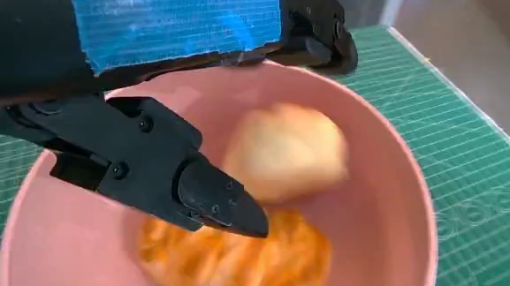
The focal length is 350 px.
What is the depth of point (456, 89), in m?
0.391
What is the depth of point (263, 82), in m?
0.248
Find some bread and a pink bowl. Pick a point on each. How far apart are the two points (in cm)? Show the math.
Bread: pixel (215, 267), depth ≈ 17.8 cm
Pink bowl: pixel (69, 238), depth ≈ 17.2 cm
Gap in the image plane ≈ 7.4 cm
Depth gap = 17.8 - 17.2 = 0.6 cm
Total distance = √(gap in the image plane² + depth gap²) = √(7.4² + 0.6²) = 7.4 cm
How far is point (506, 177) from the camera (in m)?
0.307
